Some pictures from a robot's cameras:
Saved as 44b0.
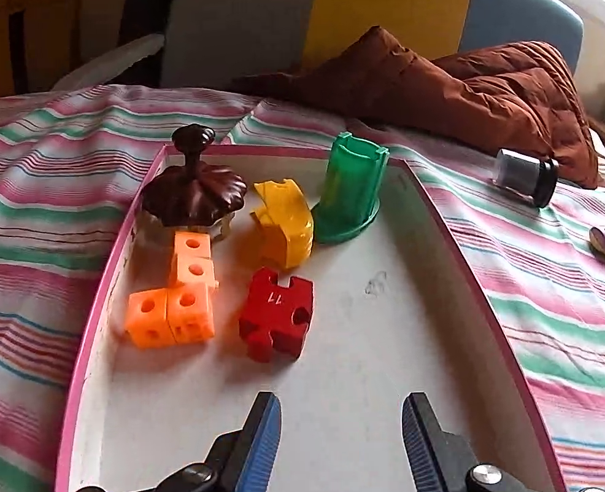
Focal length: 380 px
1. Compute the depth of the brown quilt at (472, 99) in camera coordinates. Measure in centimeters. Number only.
39.6
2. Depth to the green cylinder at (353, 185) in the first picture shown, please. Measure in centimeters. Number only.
23.3
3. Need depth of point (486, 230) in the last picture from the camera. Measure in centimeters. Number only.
28.7
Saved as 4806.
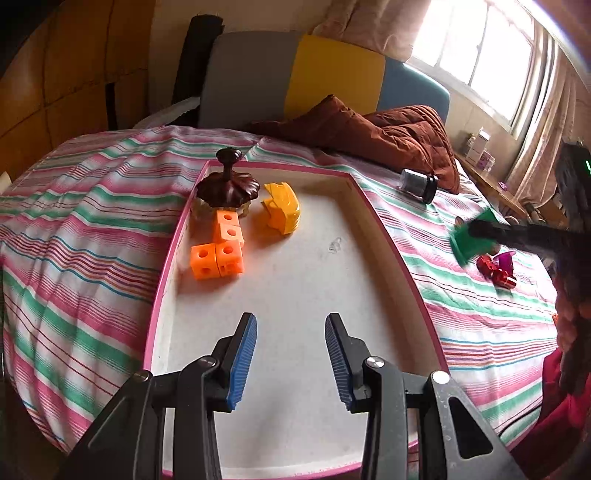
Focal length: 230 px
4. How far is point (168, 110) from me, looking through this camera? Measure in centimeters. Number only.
59.2
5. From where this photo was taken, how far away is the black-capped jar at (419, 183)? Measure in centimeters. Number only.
34.0
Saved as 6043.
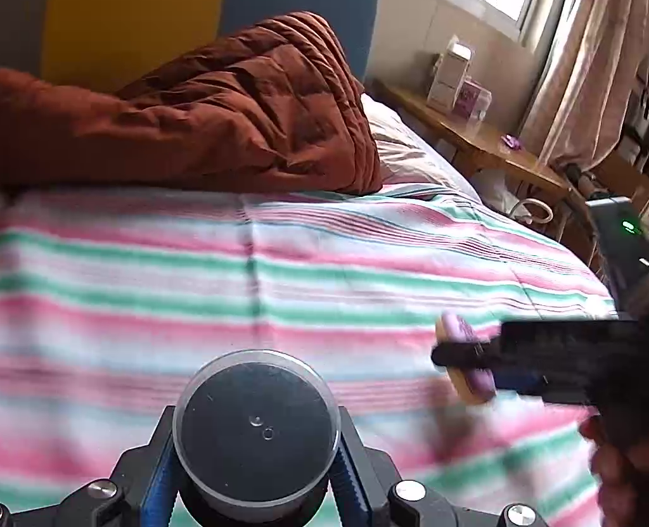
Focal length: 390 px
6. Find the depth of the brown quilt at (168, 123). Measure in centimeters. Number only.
30.1
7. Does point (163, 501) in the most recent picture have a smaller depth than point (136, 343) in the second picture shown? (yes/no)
yes
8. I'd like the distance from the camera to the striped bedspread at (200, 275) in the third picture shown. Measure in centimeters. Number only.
26.2
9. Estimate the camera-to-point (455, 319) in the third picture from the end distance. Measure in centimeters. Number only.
19.4
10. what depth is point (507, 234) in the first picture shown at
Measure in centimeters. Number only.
29.8
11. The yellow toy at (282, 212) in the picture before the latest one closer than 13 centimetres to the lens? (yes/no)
no
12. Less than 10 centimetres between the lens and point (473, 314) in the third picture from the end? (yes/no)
no
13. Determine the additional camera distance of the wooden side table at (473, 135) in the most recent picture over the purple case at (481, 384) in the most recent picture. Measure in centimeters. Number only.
74.5
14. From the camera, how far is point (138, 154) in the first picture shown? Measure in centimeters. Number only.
31.1
